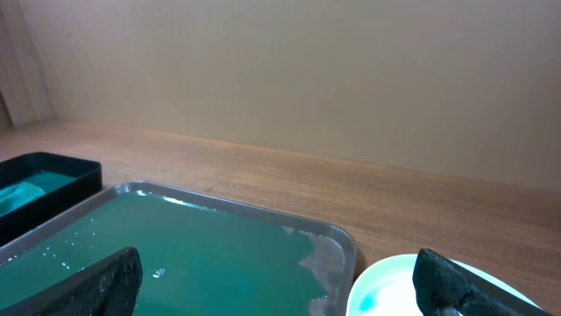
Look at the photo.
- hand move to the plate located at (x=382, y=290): Right 10.8 cm, down 17.8 cm, forward 13.9 cm.
